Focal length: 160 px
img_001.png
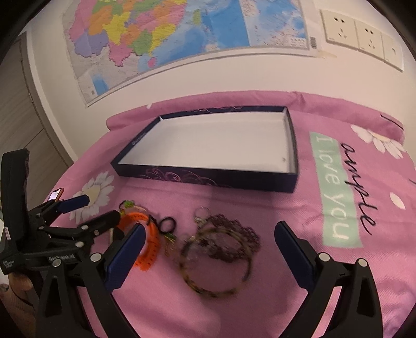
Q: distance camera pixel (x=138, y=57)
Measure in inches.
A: 13.4 inches
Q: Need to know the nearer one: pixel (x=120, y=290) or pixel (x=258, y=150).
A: Pixel (x=120, y=290)
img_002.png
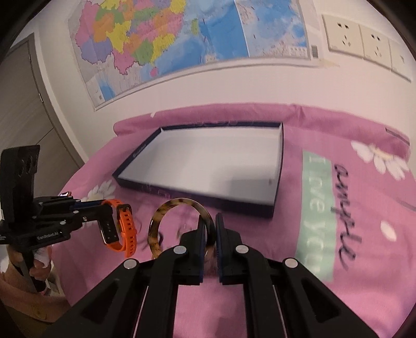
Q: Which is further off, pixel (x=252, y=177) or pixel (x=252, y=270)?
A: Pixel (x=252, y=177)
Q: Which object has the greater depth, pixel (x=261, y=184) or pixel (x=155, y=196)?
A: Pixel (x=155, y=196)
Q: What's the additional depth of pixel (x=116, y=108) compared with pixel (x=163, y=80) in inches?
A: 6.6 inches
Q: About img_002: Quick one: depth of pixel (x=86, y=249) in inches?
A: 7.8 inches
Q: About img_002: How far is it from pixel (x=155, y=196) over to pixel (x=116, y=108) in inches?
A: 21.7 inches
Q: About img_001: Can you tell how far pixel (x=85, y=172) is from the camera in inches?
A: 13.0 inches
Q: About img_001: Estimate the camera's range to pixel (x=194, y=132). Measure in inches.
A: 12.1 inches
